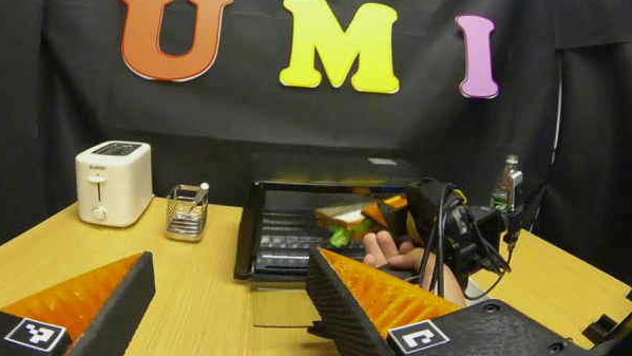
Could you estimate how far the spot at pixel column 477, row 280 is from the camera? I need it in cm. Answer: around 54.1 cm
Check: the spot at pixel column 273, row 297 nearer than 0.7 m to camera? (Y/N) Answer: Y
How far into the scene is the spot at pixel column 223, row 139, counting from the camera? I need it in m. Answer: around 0.847 m
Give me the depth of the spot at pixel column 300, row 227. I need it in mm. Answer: around 648 mm
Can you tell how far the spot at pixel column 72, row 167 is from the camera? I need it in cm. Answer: around 78.5 cm
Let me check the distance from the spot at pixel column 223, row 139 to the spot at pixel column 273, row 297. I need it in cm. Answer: around 51.7 cm
